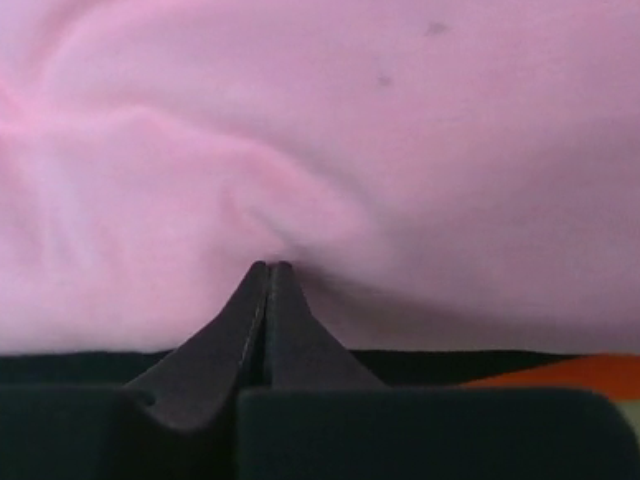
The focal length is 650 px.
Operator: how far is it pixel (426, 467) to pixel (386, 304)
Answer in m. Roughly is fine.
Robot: 0.12 metres
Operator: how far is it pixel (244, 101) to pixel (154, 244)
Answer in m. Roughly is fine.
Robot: 0.04 metres
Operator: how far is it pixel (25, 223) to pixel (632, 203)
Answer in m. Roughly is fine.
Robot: 0.16 metres
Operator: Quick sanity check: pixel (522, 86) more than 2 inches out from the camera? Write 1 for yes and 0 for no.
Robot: 1
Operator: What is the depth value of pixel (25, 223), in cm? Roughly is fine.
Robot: 19 centimetres
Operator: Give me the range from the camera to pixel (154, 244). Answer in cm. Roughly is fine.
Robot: 17 centimetres
